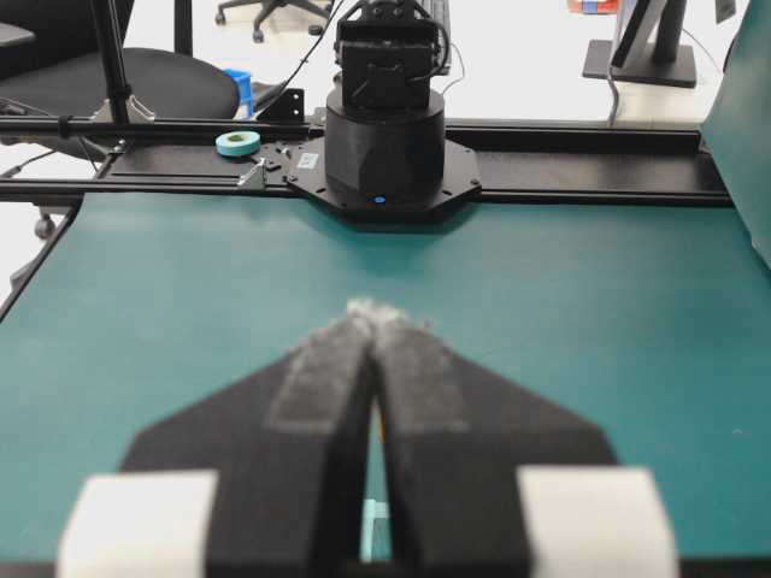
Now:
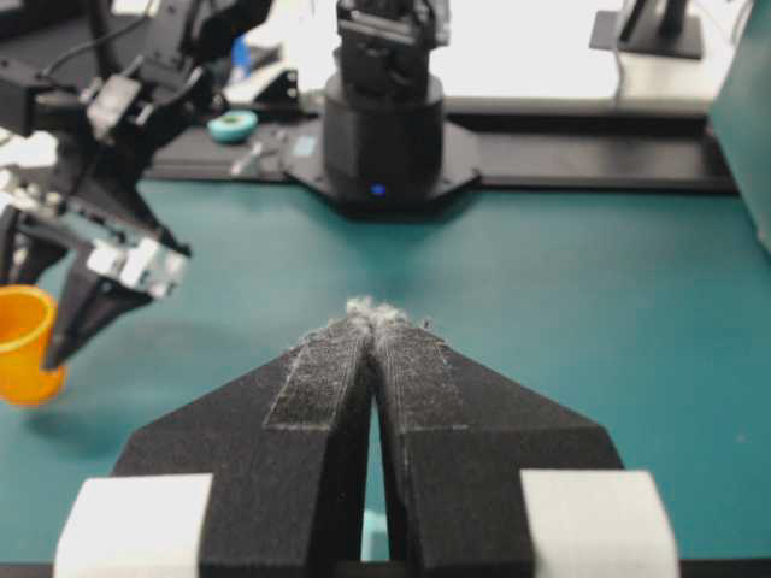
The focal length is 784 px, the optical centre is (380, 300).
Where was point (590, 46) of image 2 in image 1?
[583, 74]
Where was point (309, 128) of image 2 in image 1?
[311, 143]
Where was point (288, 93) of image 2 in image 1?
[293, 112]
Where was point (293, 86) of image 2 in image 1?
[298, 105]
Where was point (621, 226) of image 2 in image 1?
[618, 236]
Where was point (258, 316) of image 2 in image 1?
[262, 316]
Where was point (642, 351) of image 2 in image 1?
[641, 349]
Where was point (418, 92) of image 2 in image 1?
[420, 103]
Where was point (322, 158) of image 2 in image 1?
[324, 170]
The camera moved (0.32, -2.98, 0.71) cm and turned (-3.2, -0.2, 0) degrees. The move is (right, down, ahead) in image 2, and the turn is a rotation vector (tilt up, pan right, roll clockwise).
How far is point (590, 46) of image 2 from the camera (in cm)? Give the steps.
In image 1: (583, 74)
Lens distortion: small
Corrected for the turn = (583, 74) rotated by (3.2, 0.2, 0) degrees = (590, 26)
Shift in y = 26 - 46 = -20 px
Pixels from centre = 26 - 300 = -274 px
Depth = (focal length × move down - pixels from centre × move ahead) / shift = (784 × (-2.98) - (-274) × 0.71) / (-20) = (-2336.32 - (-194.54)) / (-20) = -2141.78 / (-20) = 107.1 cm
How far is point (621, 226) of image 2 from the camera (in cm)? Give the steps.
In image 1: (618, 236)
Lens distortion: small
Corrected for the turn = (618, 236) rotated by (3.2, 0.2, 0) degrees = (622, 192)
Shift in y = 192 - 226 = -34 px
Pixels from centre = 192 - 300 = -108 px
Depth = (focal length × move down - pixels from centre × move ahead) / shift = (784 × (-2.98) - (-108) × 0.71) / (-34) = (-2336.32 - (-76.68)) / (-34) = -2259.64 / (-34) = 66.5 cm
